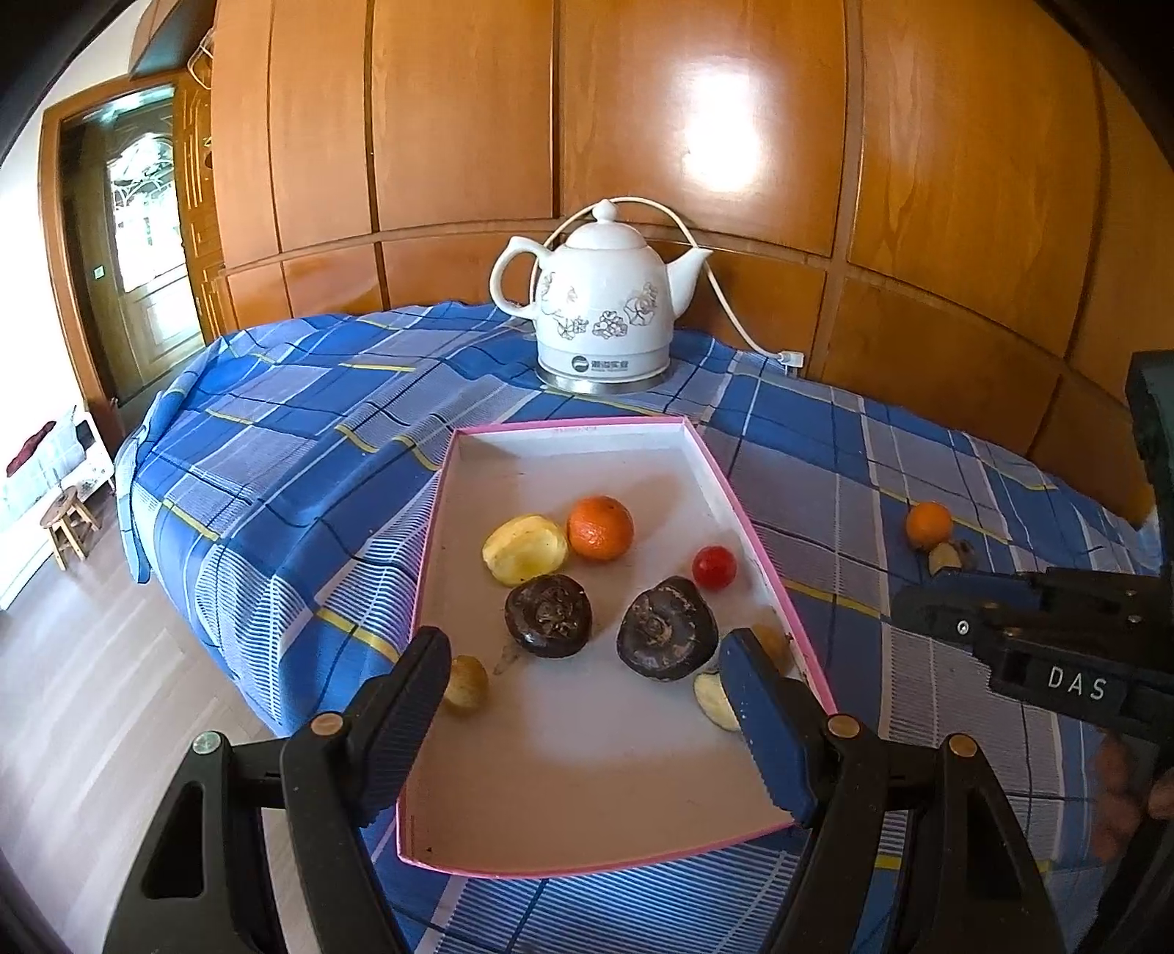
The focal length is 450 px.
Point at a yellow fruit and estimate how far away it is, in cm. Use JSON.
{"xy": [527, 548], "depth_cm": 25.6}
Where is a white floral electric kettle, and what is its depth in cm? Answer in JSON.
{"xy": [605, 306], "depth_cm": 39.6}
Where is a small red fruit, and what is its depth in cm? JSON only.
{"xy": [715, 568], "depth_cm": 24.5}
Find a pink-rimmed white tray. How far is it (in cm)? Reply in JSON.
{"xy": [585, 763], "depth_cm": 18.0}
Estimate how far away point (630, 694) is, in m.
0.207
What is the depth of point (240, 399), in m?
0.502
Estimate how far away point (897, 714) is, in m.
0.188
